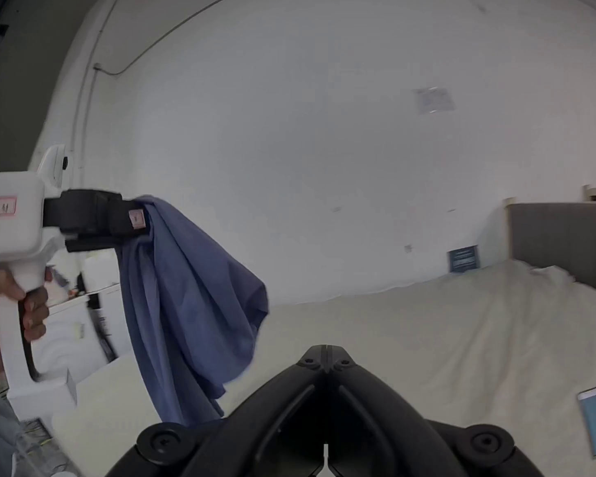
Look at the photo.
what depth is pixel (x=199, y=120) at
144.3cm
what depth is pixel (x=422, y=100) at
102.1cm
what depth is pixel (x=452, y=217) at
104.5cm
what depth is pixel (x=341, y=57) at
111.8cm
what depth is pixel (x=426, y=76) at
98.8cm
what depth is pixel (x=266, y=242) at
136.1cm
